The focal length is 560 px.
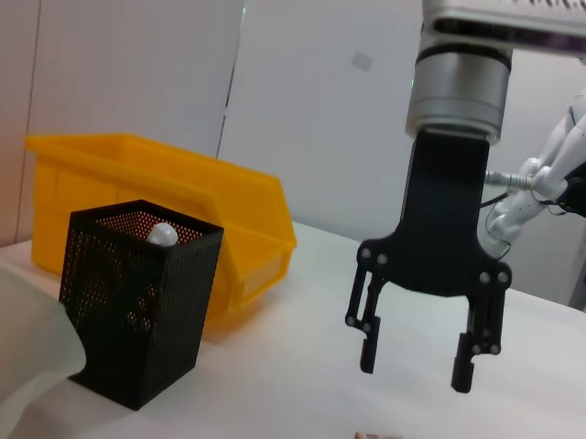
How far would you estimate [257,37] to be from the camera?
2.860ft

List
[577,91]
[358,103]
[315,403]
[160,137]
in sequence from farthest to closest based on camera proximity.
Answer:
[577,91] → [358,103] → [160,137] → [315,403]

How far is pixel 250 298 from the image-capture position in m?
0.470

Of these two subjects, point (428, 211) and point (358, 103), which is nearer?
point (428, 211)

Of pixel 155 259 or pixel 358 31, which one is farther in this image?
pixel 358 31

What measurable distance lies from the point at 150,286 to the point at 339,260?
0.439 meters

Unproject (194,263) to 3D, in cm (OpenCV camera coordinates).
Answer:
(-5.9, 2.7, 35.8)

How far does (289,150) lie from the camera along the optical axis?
2.924 feet

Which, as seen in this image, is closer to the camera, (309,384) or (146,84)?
(309,384)

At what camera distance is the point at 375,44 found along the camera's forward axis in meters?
0.829

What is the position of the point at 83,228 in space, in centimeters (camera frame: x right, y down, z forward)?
(-12.3, 0.4, 34.0)

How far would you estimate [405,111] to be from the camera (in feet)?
2.738

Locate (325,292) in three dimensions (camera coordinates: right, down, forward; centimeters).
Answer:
(4.3, 7.8, 61.7)

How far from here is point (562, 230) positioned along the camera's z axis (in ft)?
7.449

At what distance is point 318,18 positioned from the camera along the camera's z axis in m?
0.844

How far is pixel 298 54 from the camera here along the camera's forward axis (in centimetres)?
86.0

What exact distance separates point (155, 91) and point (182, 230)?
1.228 feet

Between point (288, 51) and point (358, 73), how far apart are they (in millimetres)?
114

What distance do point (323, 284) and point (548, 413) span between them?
26.0cm

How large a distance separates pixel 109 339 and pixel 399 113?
61.1 cm

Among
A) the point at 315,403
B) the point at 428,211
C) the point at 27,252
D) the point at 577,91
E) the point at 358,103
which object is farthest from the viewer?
the point at 577,91

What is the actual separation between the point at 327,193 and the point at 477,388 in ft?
1.508

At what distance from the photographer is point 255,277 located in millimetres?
478
